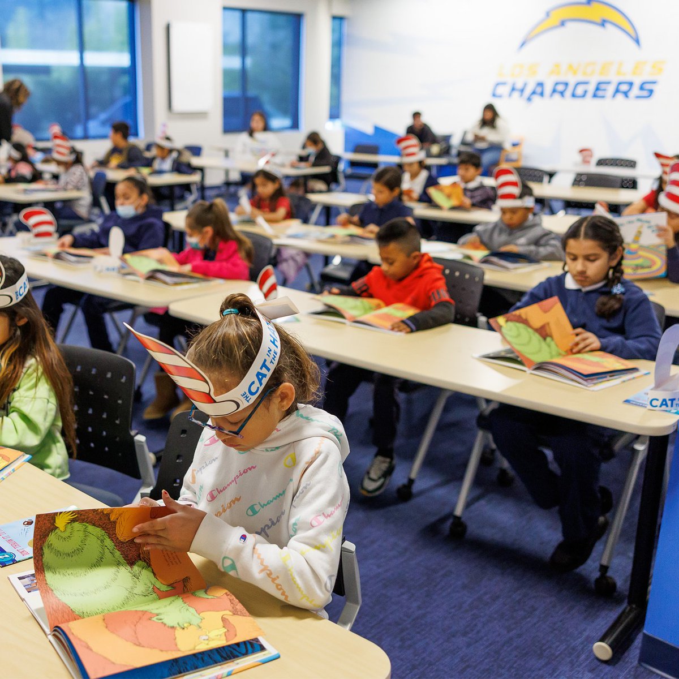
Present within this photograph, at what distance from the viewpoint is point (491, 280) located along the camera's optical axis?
11.5 feet

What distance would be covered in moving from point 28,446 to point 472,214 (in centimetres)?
411

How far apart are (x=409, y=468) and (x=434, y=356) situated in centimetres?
88

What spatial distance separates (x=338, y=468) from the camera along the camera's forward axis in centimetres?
130

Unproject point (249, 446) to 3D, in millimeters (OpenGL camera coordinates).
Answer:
(-151, -180, -1312)

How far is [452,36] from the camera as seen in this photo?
12.1m

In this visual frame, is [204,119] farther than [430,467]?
Yes

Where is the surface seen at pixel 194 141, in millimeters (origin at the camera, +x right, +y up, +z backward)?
(-2167, 2953, -11617)

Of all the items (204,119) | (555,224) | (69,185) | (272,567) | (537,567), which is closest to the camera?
(272,567)

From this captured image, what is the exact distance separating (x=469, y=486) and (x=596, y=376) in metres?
0.71

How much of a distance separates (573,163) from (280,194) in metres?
7.24

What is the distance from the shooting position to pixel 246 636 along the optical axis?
1.08m

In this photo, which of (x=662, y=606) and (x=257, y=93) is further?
(x=257, y=93)

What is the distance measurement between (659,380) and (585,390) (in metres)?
0.24

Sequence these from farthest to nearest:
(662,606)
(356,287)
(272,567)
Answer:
(356,287) > (662,606) > (272,567)

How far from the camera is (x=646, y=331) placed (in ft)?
8.30

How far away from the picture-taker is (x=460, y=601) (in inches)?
93.2

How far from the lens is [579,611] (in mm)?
2324

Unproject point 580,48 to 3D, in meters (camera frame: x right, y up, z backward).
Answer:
(3.36, 4.05, -10.83)

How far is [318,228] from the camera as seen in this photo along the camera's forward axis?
473 cm

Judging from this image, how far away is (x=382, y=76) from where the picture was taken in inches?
518

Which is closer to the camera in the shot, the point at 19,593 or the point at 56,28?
the point at 19,593

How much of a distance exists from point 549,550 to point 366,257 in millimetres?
1939
